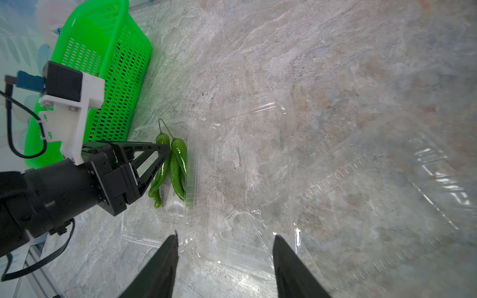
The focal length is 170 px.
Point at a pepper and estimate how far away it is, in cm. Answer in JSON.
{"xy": [178, 145], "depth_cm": 27.0}
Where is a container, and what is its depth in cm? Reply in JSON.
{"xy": [241, 168], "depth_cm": 25.7}
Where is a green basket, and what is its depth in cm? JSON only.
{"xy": [115, 44], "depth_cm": 30.5}
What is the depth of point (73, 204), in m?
0.166
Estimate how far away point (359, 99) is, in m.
0.208
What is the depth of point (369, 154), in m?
0.193
